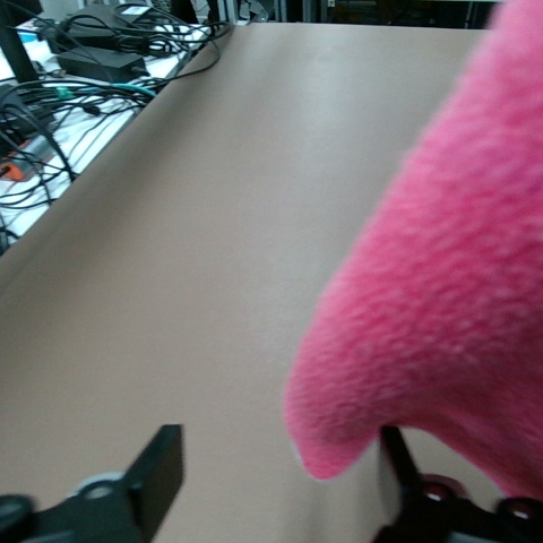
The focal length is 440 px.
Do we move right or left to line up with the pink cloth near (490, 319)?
Right.
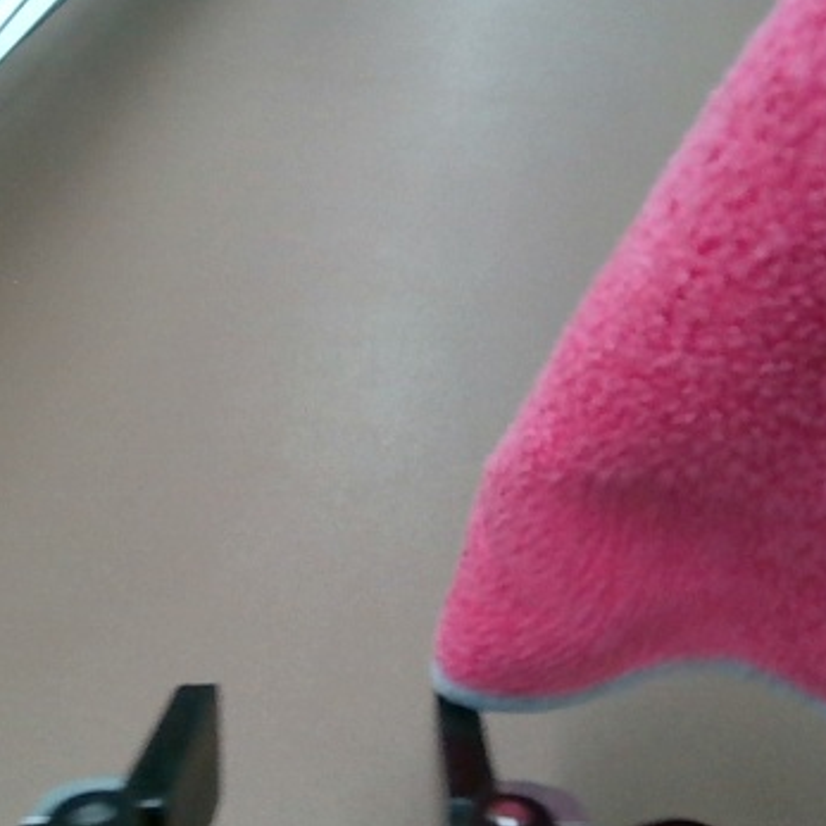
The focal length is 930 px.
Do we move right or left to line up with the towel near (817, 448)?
Right.
